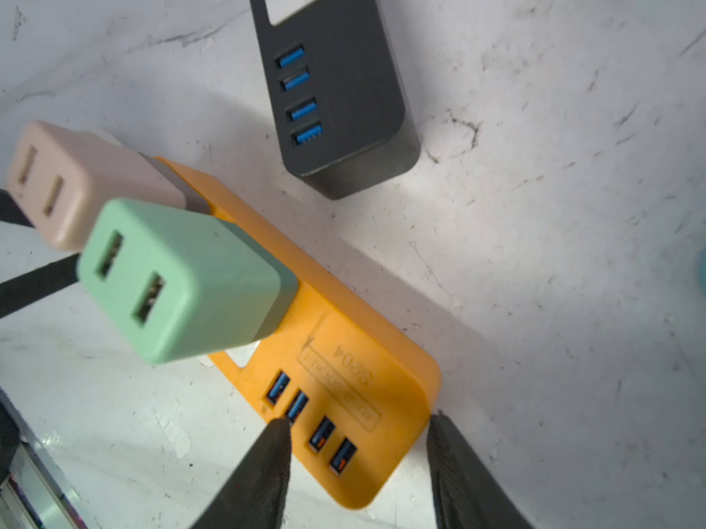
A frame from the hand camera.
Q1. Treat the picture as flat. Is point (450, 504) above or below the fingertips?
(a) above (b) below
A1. (b) below

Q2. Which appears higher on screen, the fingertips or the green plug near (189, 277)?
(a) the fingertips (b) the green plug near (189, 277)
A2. (b) the green plug near (189, 277)

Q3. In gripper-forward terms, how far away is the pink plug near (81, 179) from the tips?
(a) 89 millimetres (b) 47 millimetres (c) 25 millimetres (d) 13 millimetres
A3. (c) 25 millimetres

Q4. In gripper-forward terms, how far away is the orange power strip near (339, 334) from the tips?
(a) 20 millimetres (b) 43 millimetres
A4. (a) 20 millimetres

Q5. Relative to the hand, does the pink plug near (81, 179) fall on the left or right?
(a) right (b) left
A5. (b) left

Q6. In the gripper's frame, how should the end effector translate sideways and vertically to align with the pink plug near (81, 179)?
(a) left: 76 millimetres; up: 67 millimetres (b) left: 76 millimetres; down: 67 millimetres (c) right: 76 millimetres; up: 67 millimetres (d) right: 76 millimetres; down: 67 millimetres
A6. (a) left: 76 millimetres; up: 67 millimetres

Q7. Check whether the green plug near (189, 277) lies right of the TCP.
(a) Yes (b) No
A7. (b) No

